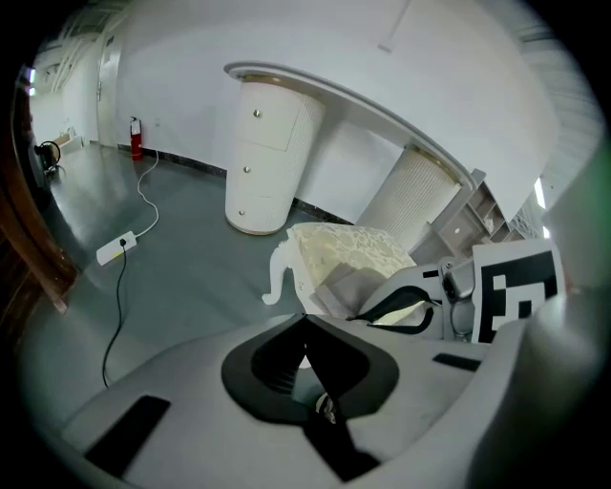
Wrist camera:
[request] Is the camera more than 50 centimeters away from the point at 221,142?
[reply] Yep
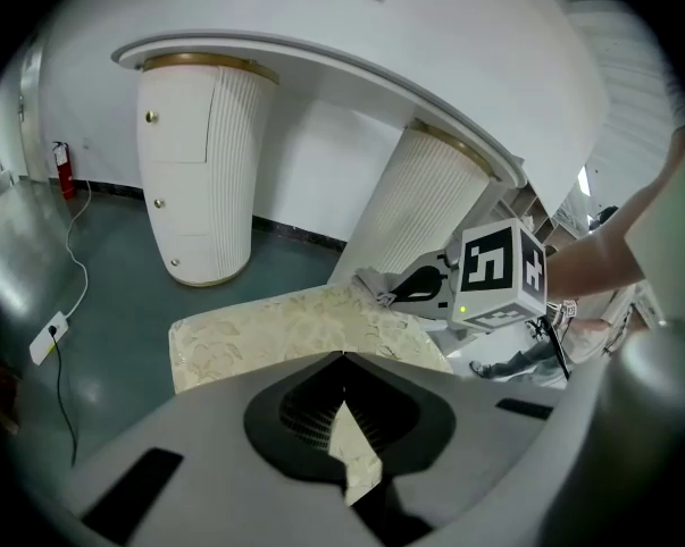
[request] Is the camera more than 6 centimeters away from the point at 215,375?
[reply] Yep
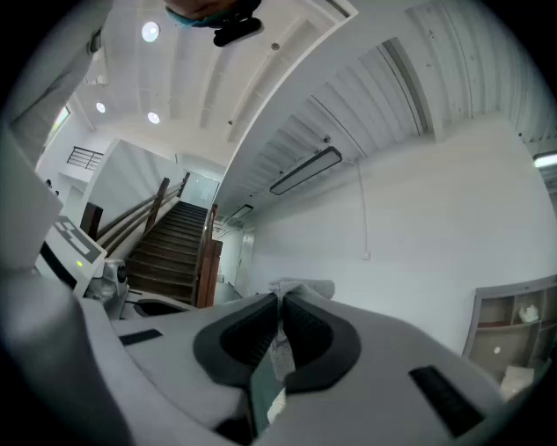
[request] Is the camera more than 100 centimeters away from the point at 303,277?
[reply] Yep
